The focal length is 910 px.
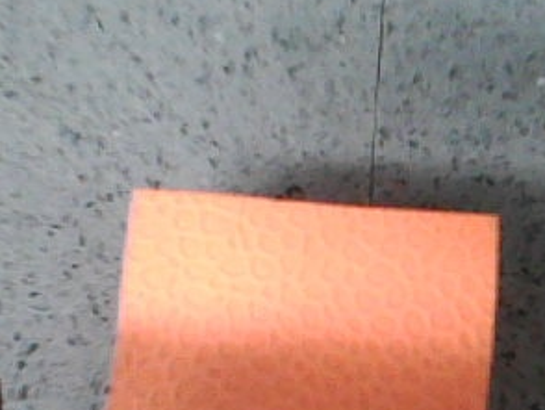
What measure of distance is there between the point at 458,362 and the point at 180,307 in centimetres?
4.5

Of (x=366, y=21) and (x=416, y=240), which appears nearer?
(x=416, y=240)

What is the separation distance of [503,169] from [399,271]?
2.86 inches

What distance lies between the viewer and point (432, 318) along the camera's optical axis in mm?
145

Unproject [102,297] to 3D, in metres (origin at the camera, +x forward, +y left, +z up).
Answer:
(0.213, 0.039, -0.021)

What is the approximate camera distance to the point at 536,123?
0.21 m

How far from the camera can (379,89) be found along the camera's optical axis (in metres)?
0.22

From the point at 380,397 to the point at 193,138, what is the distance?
0.10 metres

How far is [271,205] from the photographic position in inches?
6.00

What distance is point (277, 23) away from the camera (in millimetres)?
221

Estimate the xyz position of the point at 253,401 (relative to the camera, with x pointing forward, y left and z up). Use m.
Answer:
(0.145, 0.003, -0.031)

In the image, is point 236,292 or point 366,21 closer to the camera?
point 236,292

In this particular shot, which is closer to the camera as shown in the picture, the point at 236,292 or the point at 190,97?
the point at 236,292

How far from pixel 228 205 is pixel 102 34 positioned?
0.295 ft

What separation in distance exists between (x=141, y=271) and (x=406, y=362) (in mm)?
46

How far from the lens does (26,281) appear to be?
21.5 centimetres

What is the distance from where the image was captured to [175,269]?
0.497ft

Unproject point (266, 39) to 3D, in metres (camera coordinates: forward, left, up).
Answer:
(0.221, 0.002, 0.040)

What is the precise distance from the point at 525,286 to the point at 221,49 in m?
0.09

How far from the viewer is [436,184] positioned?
21.0cm

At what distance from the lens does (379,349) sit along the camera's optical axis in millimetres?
145
